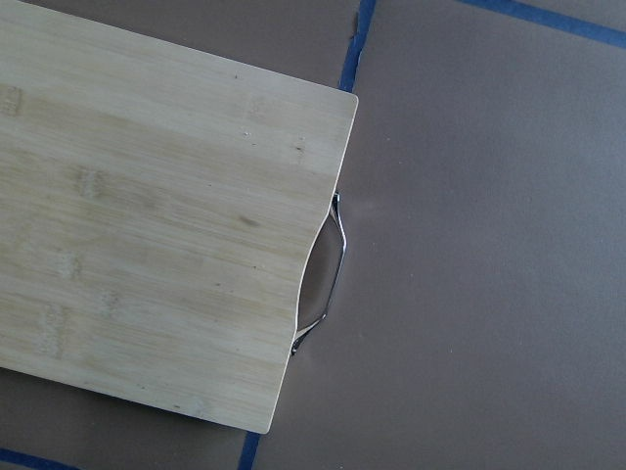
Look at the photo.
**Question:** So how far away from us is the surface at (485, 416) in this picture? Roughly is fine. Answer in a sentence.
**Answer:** Looking through the camera, the surface at (485, 416) is about 0.33 m away.

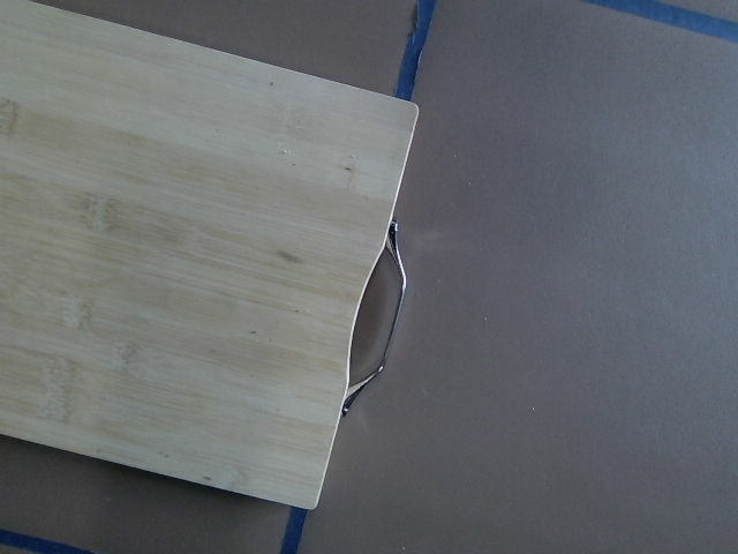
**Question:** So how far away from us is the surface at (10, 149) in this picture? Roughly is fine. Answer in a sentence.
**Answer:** Looking through the camera, the surface at (10, 149) is about 0.29 m away.

